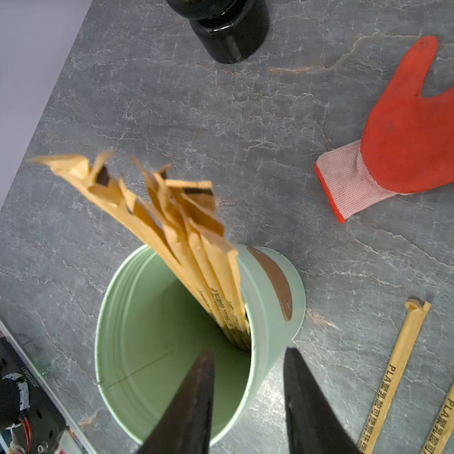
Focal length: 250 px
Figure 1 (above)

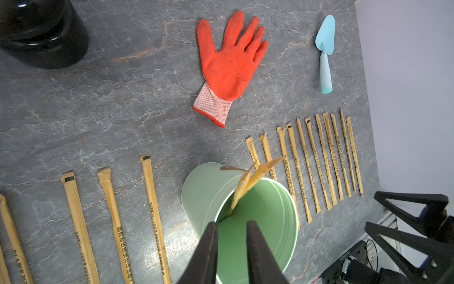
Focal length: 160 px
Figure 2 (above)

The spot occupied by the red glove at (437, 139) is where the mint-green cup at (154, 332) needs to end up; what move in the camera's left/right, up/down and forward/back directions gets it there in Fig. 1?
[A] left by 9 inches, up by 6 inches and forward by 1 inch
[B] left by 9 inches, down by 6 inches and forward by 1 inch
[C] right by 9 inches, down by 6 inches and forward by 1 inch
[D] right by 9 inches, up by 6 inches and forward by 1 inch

D

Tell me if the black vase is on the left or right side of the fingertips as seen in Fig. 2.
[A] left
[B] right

A

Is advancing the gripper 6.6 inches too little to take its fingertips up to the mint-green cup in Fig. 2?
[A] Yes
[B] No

B

